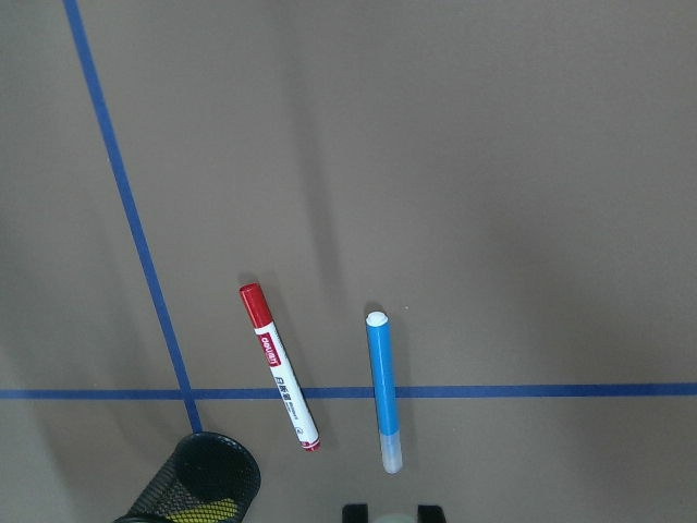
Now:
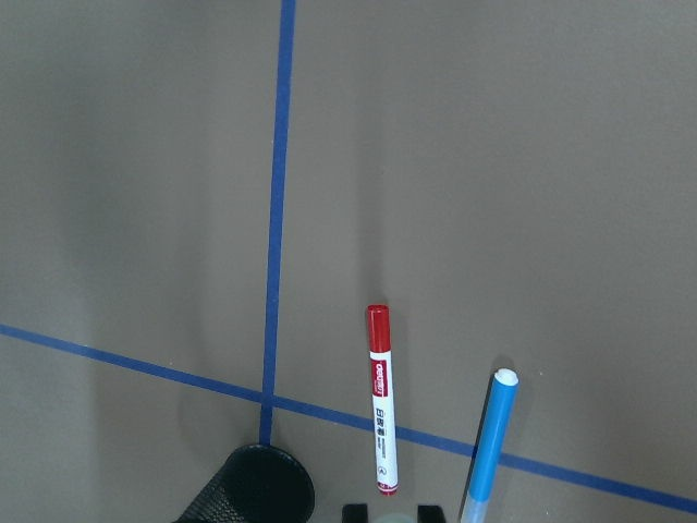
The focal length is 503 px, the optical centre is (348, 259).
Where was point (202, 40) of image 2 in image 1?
[15, 83]
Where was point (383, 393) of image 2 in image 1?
[277, 362]
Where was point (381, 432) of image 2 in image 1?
[287, 396]
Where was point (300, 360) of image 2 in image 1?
[202, 351]
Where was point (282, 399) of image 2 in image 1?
[199, 390]
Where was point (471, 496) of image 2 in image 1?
[381, 432]
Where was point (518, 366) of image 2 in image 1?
[386, 306]
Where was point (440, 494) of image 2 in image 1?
[361, 438]
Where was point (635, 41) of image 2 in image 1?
out of view
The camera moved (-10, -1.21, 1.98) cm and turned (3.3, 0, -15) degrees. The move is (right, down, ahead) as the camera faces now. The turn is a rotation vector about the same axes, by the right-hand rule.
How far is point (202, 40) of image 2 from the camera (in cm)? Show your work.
Match in image 1: (15, 83)
Lens distortion: small
Corrected for the turn = (15, 83) rotated by (-3.3, 0, 15) degrees = (74, 37)
Shift in x = 74 - 202 = -128 px
Pixels from centre = 74 - 348 = -274 px
Depth = (focal length · move right - pixels from centre · move ahead) / shift = (503 · (-10) - (-274) · 1.98) / (-128) = (-5030 - (-542.52)) / (-128) = -4487.48 / (-128) = 35.1 cm
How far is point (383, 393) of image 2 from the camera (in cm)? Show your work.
Match in image 1: (277, 362)
Lens distortion: small
Corrected for the turn = (277, 362) rotated by (-3.3, 0, 15) degrees = (248, 370)
Shift in x = 248 - 383 = -135 px
Pixels from centre = 248 - 348 = -100 px
Depth = (focal length · move right - pixels from centre · move ahead) / shift = (503 · (-10) - (-100) · 1.98) / (-135) = (-5030 - (-198)) / (-135) = -4832 / (-135) = 35.8 cm
